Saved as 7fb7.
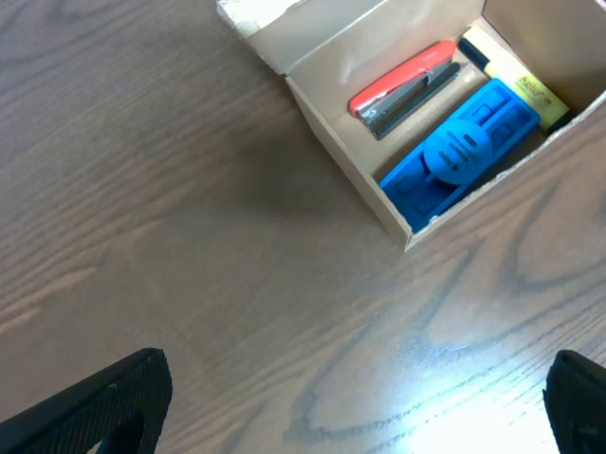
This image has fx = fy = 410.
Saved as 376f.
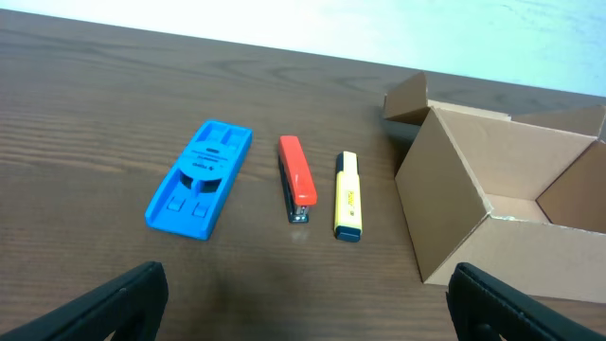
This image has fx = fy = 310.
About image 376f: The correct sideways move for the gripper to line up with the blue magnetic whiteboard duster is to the left.
